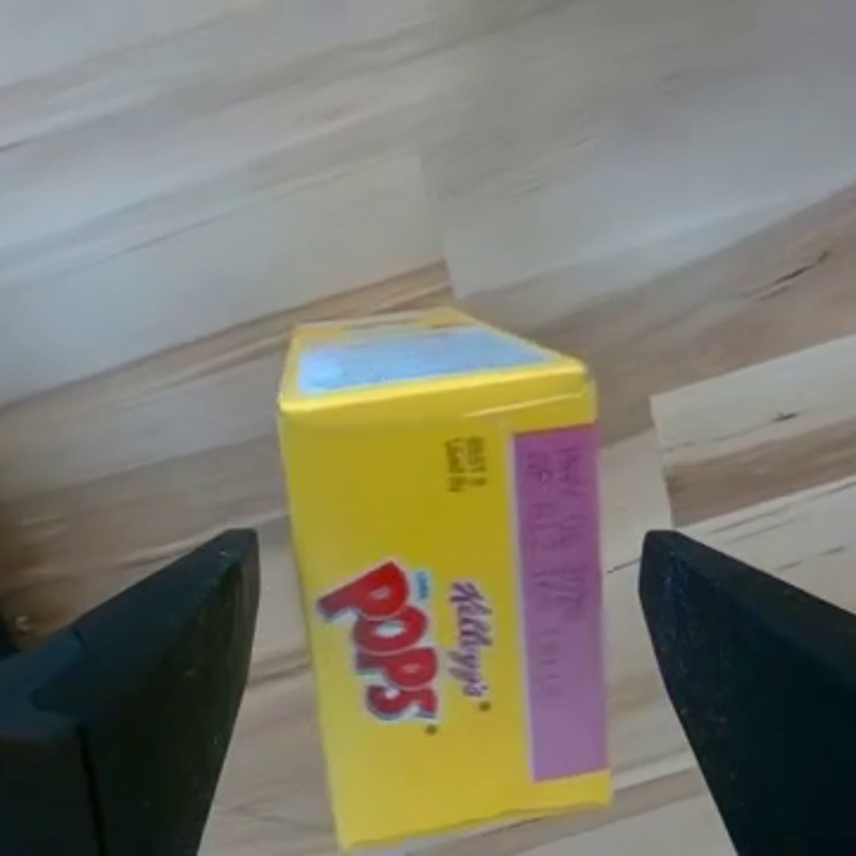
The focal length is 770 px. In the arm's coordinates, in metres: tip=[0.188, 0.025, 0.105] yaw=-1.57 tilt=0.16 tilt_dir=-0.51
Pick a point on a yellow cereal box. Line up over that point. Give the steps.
Yellow cereal box: at (443, 571)
Going straight down, the gripper lands at: (458, 562)
Offset right in the picture ≈ -0.002 m
Offset up in the picture ≈ -0.002 m
Picture right, in the arm's axes = (cos(yaw), sin(yaw)) = (cos(-1.57), sin(-1.57)) = (0.001, -1.000)
Picture up, in the arm's axes = (-sin(yaw), cos(yaw)) = (1.000, 0.001)
Move = offset right · picture right + offset up · picture up = -0.002 · (0.001, -1.000) + (-0.002) · (1.000, 0.001) = (-0.002, 0.002) m
Goal = tip + move = (0.188, 0.025) + (-0.002, 0.002) = (0.186, 0.027) m
Length of the move = √((-0.002)² + 0.002²) = 0.003 m
Lined up to begin with (within 0.02 m)? 0.003 < 0.02, so yes
